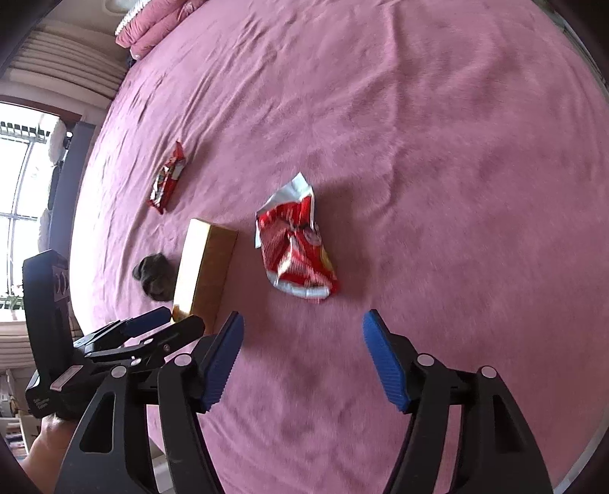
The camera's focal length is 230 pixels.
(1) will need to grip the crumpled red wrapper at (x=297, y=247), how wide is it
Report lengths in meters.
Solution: 0.048
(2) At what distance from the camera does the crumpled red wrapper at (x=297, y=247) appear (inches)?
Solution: 6.7
